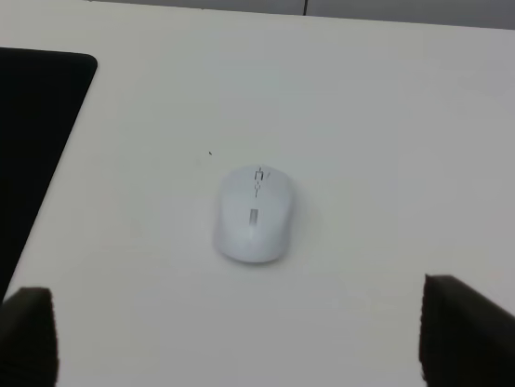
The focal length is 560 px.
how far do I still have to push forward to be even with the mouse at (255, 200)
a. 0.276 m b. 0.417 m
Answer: a
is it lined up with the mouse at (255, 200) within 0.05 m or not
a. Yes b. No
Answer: b
